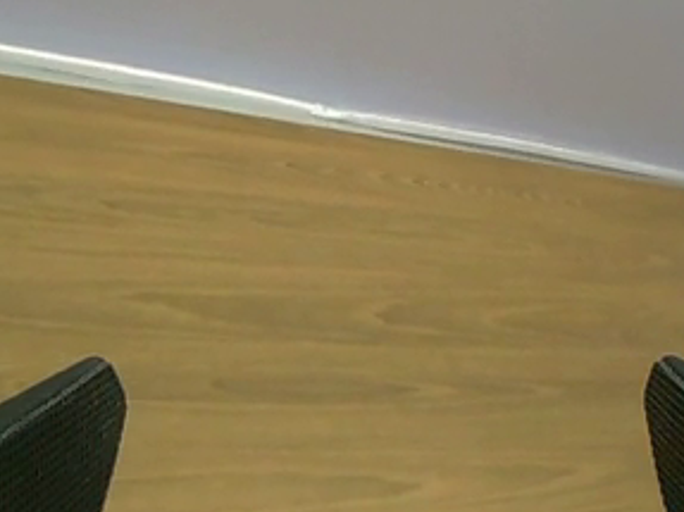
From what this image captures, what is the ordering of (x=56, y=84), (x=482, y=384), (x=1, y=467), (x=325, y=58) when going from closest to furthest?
1. (x=1, y=467)
2. (x=482, y=384)
3. (x=56, y=84)
4. (x=325, y=58)

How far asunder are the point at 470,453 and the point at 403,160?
0.34 metres

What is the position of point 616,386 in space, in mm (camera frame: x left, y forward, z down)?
(-232, 771, 111)

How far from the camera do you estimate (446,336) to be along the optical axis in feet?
2.42

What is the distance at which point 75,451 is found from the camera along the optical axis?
13.2 cm

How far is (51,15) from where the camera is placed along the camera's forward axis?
0.79 meters

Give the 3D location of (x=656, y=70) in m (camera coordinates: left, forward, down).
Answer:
(-0.339, 0.979, -0.200)

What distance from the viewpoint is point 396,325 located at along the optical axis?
0.73 metres

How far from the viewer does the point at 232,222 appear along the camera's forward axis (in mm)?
743

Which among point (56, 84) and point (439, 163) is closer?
point (56, 84)

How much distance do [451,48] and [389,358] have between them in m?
0.35

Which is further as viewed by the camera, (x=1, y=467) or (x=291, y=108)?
(x=291, y=108)

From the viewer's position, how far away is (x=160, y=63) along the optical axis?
84.2 centimetres

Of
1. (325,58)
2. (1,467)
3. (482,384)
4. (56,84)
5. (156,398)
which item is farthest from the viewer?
(325,58)

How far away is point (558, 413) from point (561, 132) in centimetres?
39.6

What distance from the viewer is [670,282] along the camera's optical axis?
928 mm

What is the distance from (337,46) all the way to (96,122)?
23.3 cm

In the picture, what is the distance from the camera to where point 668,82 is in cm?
99.7

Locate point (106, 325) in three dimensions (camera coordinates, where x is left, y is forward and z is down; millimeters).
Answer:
(153, 622, 45)

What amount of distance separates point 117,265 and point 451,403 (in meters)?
0.26

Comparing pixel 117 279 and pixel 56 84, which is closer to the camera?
pixel 117 279

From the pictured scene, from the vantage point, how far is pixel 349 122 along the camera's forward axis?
91.3 centimetres

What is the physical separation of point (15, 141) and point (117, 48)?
14.9 centimetres
